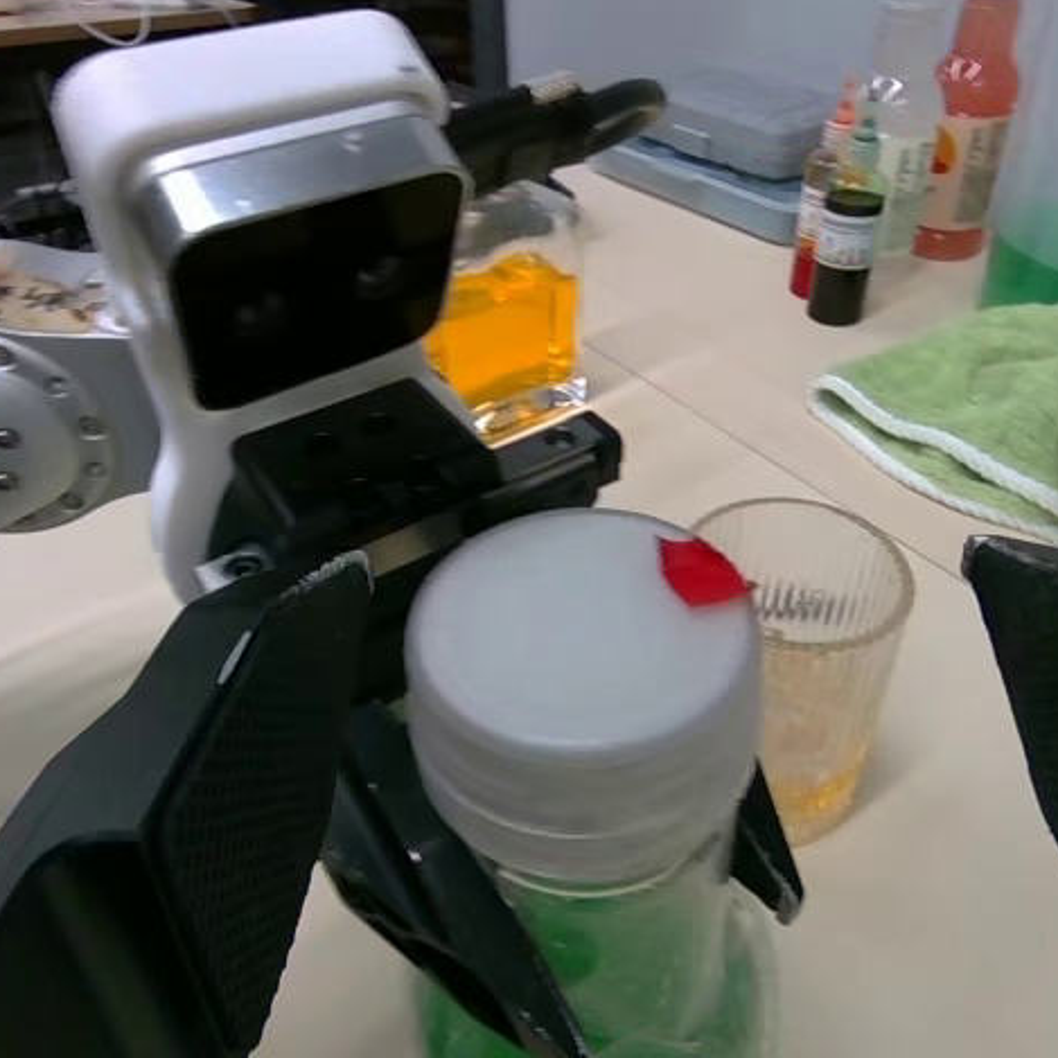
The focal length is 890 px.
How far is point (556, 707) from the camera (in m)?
0.086
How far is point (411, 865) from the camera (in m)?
0.110
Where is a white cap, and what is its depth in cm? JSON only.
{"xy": [580, 707], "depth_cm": 8.6}
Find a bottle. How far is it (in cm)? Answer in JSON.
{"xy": [977, 75], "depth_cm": 61.2}
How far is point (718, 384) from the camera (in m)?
0.536
